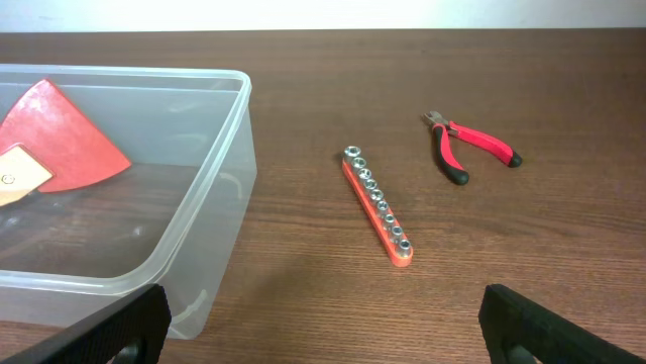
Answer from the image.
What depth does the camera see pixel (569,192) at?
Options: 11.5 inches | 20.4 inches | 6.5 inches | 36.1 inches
11.5 inches
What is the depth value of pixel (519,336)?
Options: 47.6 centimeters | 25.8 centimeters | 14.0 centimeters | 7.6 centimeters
7.6 centimeters
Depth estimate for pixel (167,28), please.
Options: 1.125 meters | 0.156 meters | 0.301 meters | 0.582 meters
0.582 meters
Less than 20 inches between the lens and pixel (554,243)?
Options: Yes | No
Yes
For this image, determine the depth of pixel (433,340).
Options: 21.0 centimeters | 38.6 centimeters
21.0 centimeters
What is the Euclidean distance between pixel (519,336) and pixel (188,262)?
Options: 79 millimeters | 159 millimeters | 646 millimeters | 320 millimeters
159 millimeters
